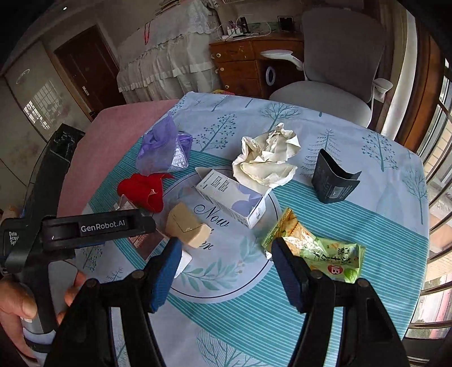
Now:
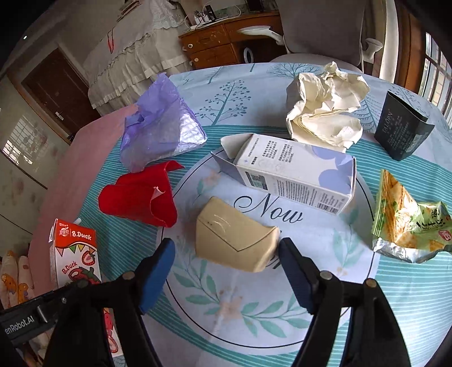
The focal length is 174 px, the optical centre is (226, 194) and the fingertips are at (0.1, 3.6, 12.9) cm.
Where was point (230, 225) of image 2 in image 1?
[183, 218]
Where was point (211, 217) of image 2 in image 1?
[175, 212]
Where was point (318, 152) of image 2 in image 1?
[241, 189]
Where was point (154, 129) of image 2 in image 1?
[159, 152]
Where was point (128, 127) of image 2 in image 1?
[144, 144]
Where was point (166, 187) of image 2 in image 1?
[159, 189]
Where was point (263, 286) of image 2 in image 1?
[195, 257]
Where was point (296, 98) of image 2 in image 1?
[242, 150]
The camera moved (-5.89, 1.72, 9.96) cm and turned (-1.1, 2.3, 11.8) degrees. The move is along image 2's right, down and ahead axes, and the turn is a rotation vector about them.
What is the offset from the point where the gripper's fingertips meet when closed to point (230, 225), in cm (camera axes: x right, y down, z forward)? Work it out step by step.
Match in image 1: (183, 218)
Lens distortion: small
Corrected for the turn = (183, 218) rotated by (1.1, -2.3, -11.8) degrees = (181, 224)
Parallax in x = 181 - 230 = -49 px
Pixels from centre = 181 - 226 = -45 px
Depth = (focal length * move right - pixels from centre * move ahead) / parallax = (174 * (-5.89) - (-45) * 9.96) / (-49) = (-1024.86 - (-448.2)) / (-49) = -576.66 / (-49) = 11.8 cm
Right of the camera = (x - centre x) * depth / focal length = (230 - 226) * 11.8 / 174 = 0.3 cm
Down from the camera = (y - centre y) * depth / focal length = (225 - 194) * 11.8 / 174 = 2.1 cm
From the fingertips = (right, down, depth) - fingertips = (0.3, 2.1, 11.8) - (0.1, 3.6, 12.9) = (0.2, -1.5, -1.1) cm
Would the fingertips close on that exact spot? maybe
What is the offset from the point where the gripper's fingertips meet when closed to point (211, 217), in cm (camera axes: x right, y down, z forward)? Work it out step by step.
Match in image 1: (175, 212)
Lens distortion: small
Corrected for the turn = (175, 212) rotated by (1.1, -2.3, -11.8) degrees = (172, 220)
Parallax in x = 172 - 211 = -39 px
Pixels from centre = 172 - 226 = -54 px
Depth = (focal length * move right - pixels from centre * move ahead) / parallax = (174 * (-5.89) - (-54) * 9.96) / (-39) = (-1024.86 - (-537.84)) / (-39) = -487.02 / (-39) = 12.5 cm
Right of the camera = (x - centre x) * depth / focal length = (211 - 226) * 12.5 / 174 = -1.1 cm
Down from the camera = (y - centre y) * depth / focal length = (217 - 194) * 12.5 / 174 = 1.7 cm
From the fingertips = (right, down, depth) - fingertips = (-1.1, 1.7, 12.5) - (0.1, 3.6, 12.9) = (-1.2, -1.9, -0.4) cm
Would the fingertips close on that exact spot? no
